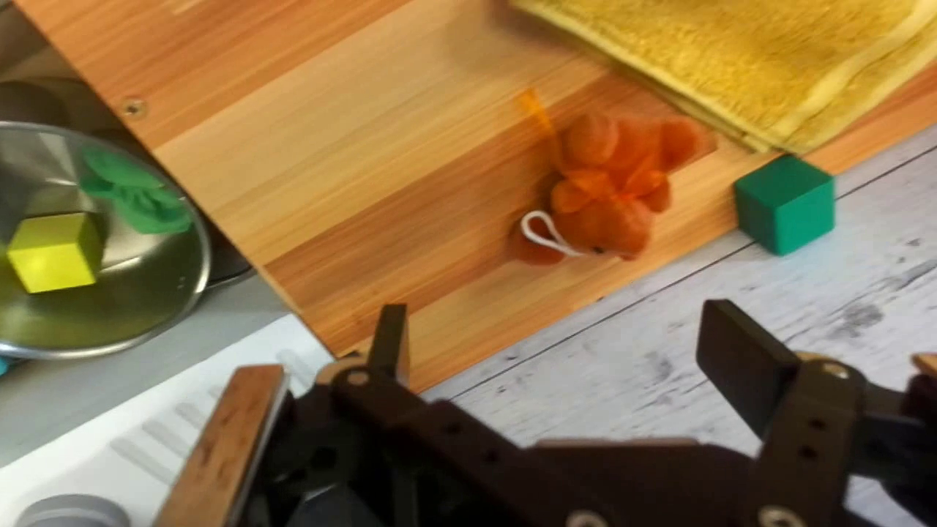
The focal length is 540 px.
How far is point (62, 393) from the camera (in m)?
0.265
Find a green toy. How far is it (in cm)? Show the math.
Position in the image: (785, 196)
Edges: (766, 165), (807, 243)
Size in the image = √((807 - 766)² + (243 - 165)²) = 88 px
Real size ≈ 4.0 cm
Distance = focal length · real size / size in the image = 540 · 4.0 / 88 = 24.5 cm
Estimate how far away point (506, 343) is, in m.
0.277
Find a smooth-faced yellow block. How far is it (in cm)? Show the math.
Position in the image: (56, 249)
Edges: (50, 216), (60, 288)
Size in the image = √((60 - 50)² + (288 - 216)²) = 73 px
Real size ≈ 3.8 cm
Distance = focal length · real size / size in the image = 540 · 3.8 / 73 = 28.1 cm
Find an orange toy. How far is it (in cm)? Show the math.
Position in the image: (616, 154)
Edges: (594, 253), (617, 117)
Size in the image = √((617 - 594)² + (253 - 117)²) = 138 px
Real size ≈ 5.3 cm
Distance = focal length · real size / size in the image = 540 · 5.3 / 138 = 20.7 cm
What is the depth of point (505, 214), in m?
0.237
